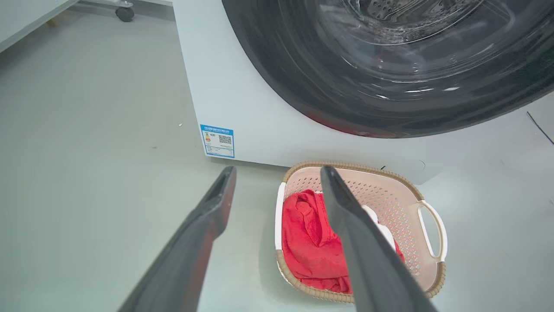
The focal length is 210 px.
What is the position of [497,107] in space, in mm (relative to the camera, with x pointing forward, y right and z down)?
(326, 360, -97)

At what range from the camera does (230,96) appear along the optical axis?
1.255 feet

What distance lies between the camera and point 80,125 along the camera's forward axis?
55.8 centimetres

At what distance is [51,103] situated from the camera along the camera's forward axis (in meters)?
0.578

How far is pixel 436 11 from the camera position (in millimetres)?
290

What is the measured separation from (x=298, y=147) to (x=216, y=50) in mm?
257

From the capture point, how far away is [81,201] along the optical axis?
45.4 centimetres

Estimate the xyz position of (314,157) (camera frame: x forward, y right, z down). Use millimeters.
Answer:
(510, 89, -22)

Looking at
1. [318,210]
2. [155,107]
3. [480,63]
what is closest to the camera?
[480,63]

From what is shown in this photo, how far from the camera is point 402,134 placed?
377 mm

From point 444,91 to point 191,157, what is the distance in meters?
0.568

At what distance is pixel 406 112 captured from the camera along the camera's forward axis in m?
0.351

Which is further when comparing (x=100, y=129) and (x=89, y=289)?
(x=100, y=129)

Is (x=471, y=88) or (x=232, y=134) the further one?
(x=232, y=134)

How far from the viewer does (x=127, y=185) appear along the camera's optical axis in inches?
19.48

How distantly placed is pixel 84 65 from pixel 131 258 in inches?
28.15

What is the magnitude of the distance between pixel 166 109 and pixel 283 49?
0.501 meters

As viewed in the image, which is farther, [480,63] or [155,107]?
[155,107]

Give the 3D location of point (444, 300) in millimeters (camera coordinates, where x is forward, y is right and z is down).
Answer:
(481, 396, 317)

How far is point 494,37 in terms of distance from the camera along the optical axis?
0.276 metres

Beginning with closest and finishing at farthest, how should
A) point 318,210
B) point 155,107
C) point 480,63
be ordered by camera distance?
1. point 480,63
2. point 318,210
3. point 155,107

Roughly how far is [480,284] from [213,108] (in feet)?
2.587

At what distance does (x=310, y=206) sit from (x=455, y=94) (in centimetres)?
31.9
